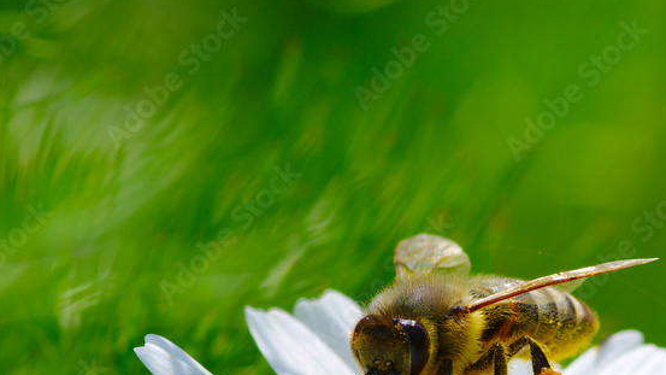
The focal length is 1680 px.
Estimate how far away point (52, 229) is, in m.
0.089
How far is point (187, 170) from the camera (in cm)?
9.4
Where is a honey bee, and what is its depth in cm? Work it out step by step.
Position in the image: (471, 333)
Endpoints: (351, 338), (596, 330)
Size in the image = √((596 - 351)² + (338 - 330)²) = 245 px
Actual size ≈ 1.3 cm
Distance = focal length × actual size / size in the image = 1680 × 1.3 / 245 = 8.9 cm
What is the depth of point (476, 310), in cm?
9.1
